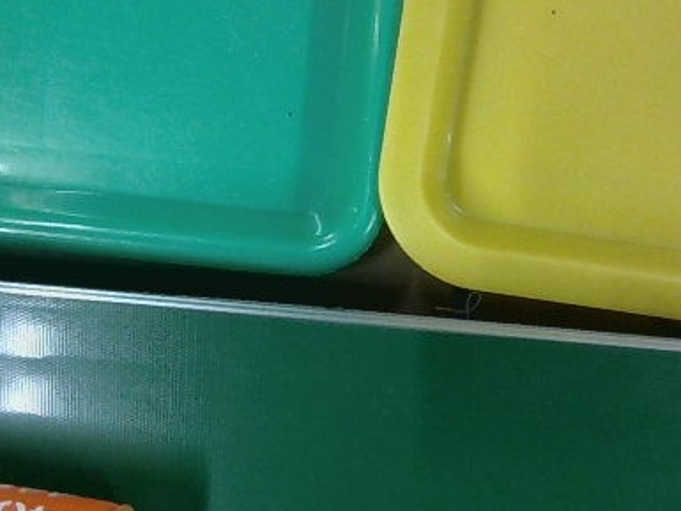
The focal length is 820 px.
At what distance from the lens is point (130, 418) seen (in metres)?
0.236

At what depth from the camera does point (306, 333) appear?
9.20 inches

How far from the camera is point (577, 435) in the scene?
23.3cm

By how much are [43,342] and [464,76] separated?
0.167 metres

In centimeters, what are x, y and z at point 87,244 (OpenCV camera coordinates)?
(-8.5, -0.3, 27.8)

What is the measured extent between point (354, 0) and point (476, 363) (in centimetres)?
13.5

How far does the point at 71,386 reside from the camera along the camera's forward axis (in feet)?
0.775

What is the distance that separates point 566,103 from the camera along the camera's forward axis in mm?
296

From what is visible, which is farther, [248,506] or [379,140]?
[379,140]

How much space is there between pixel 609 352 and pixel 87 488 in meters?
0.156

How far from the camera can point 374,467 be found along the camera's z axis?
23.5 cm

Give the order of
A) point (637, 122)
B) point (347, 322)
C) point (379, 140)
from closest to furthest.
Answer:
point (347, 322) → point (379, 140) → point (637, 122)

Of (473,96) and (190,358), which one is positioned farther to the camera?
(473,96)

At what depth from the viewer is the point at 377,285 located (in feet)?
0.989

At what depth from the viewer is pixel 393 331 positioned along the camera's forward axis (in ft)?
0.764

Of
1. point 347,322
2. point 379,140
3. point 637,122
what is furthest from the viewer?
point 637,122

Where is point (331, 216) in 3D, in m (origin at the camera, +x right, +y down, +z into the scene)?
(-0.003, -0.013, 0.286)

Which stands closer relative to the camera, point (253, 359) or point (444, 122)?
point (253, 359)

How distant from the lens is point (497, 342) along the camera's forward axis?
0.233 m

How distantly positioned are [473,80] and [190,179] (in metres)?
0.107

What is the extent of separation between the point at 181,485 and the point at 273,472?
0.090 ft

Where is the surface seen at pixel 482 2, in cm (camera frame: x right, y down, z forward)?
(4.9, -8.8, 29.4)

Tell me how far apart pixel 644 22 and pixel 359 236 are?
0.414 ft
